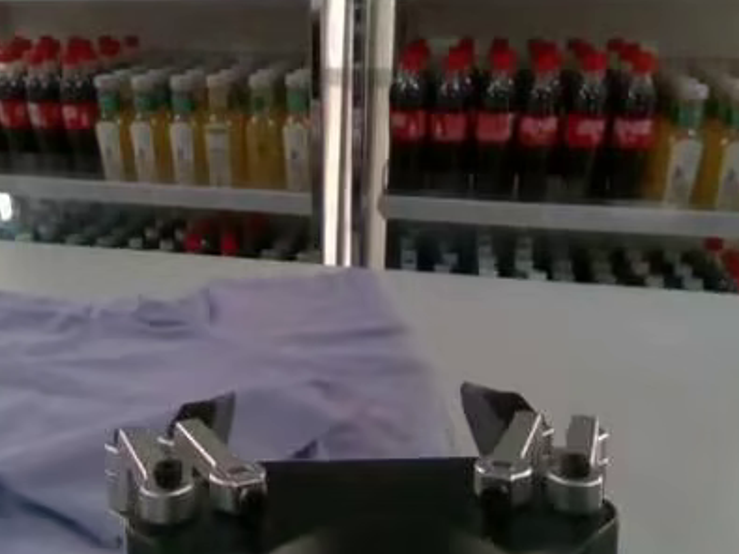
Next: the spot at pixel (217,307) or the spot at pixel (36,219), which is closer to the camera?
The spot at pixel (217,307).

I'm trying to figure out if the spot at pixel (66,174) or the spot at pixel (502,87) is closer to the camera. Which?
The spot at pixel (502,87).

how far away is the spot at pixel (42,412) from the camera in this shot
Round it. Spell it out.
Fourteen inches.

